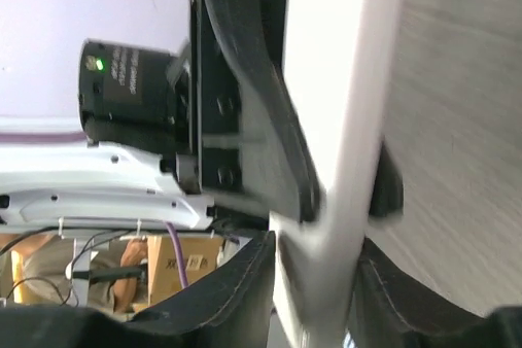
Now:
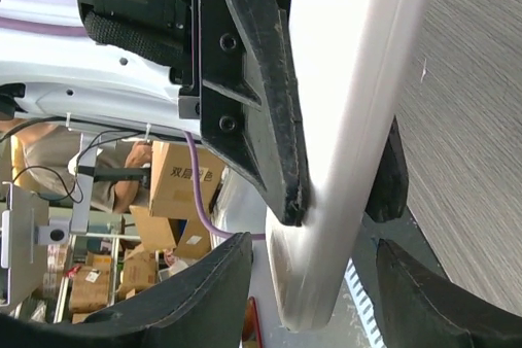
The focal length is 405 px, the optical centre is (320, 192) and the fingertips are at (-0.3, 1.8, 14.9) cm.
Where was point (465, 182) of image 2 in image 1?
[434, 234]
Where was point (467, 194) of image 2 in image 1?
[438, 244]
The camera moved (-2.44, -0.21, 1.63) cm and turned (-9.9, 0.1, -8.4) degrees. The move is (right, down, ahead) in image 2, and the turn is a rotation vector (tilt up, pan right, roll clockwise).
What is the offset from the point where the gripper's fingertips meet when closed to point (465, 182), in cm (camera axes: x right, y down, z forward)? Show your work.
Match in image 1: (434, 234)
Lens distortion: small
Without the rotation = (434, 234) rotated by (9.9, -0.1, 8.4) degrees = (430, 180)
Shift in x = 430 - 465 = -35 px
Pixels from centre = 430 - 320 = 110 px
Depth = (focal length * move right - pixels from centre * move ahead) / shift = (405 * (-2.44) - 110 * 1.63) / (-35) = (-988.2 - 179.3) / (-35) = -1167.5 / (-35) = 33.4 cm
Right of the camera = (x - centre x) * depth / focal length = (465 - 320) * 33.4 / 405 = 12.0 cm
Down from the camera = (y - centre y) * depth / focal length = (182 - 192) * 33.4 / 405 = -0.8 cm
Offset = (right, down, depth) - fingertips = (12.0, -0.8, 33.4) - (-0.3, 1.8, 14.9) = (12.3, -2.6, 18.5) cm
Is that point where the fingertips would close? no
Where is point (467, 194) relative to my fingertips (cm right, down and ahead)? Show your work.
Match in image 1: (438, 244)
Lens distortion: small
Without the rotation = (438, 244) rotated by (9.9, -0.1, 8.4) degrees = (432, 190)
Shift in x = 432 - 467 = -35 px
Pixels from centre = 432 - 320 = 112 px
Depth = (focal length * move right - pixels from centre * move ahead) / shift = (405 * (-2.44) - 112 * 1.63) / (-35) = (-988.2 - 182.56) / (-35) = -1170.76 / (-35) = 33.5 cm
Right of the camera = (x - centre x) * depth / focal length = (467 - 320) * 33.5 / 405 = 12.2 cm
Down from the camera = (y - centre y) * depth / focal length = (194 - 192) * 33.5 / 405 = 0.2 cm
Offset = (right, down, depth) - fingertips = (12.2, 0.2, 33.5) - (-0.3, 1.8, 14.9) = (12.5, -1.6, 18.6) cm
Is that point where the fingertips would close? no
